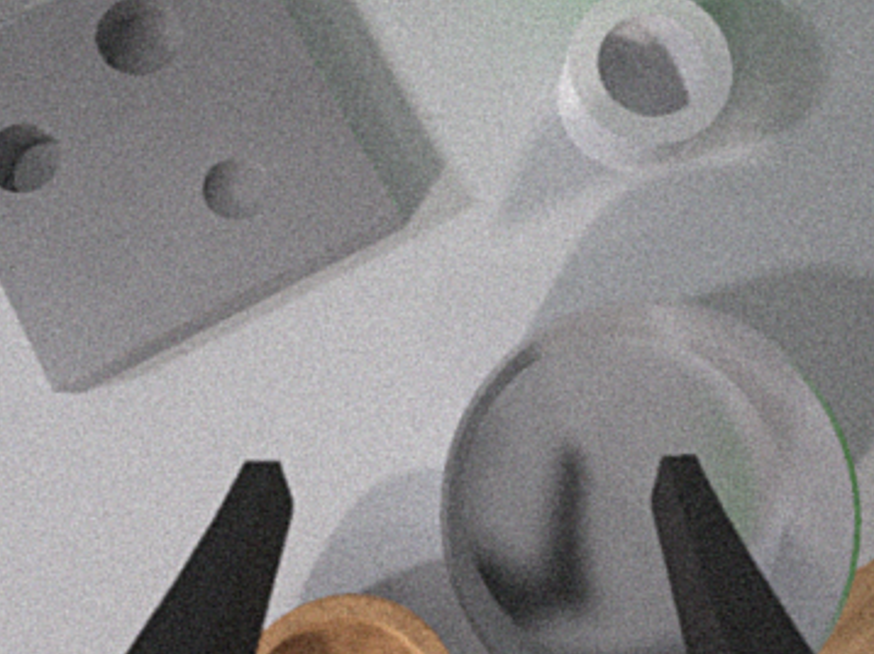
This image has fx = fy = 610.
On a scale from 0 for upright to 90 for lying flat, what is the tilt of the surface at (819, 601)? around 7°
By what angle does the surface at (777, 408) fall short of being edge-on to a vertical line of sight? around 10°
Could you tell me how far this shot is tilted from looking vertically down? around 10°
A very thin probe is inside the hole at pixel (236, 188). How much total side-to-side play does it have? around 1.9 cm
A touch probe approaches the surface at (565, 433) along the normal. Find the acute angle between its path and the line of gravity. around 0°
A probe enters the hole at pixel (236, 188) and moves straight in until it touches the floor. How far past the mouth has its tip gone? around 0.4 cm
